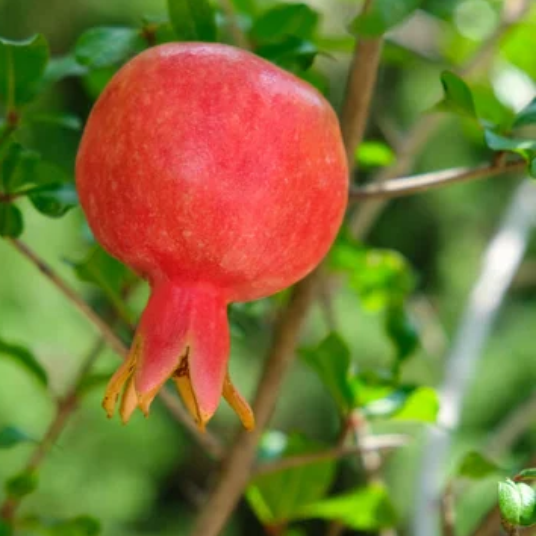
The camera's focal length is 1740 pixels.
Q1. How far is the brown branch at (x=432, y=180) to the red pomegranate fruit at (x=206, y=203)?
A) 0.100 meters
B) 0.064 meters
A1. A

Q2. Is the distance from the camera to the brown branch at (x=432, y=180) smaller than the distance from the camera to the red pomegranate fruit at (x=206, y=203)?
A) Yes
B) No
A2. B

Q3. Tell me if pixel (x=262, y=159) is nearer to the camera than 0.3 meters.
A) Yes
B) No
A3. B

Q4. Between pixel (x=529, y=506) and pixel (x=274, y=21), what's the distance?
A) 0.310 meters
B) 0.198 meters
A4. B

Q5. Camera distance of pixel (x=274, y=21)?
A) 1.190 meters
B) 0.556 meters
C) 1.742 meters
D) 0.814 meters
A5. B

